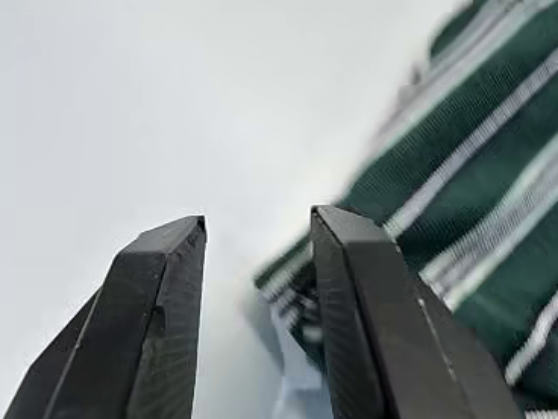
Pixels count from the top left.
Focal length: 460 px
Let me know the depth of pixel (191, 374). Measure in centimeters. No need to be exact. 8
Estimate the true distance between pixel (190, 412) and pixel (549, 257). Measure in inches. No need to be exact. 4
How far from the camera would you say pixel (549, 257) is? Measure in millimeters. 131
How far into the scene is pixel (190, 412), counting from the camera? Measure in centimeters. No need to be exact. 8
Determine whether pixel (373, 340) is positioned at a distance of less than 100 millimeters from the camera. Yes.
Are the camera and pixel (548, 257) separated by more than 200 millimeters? No.
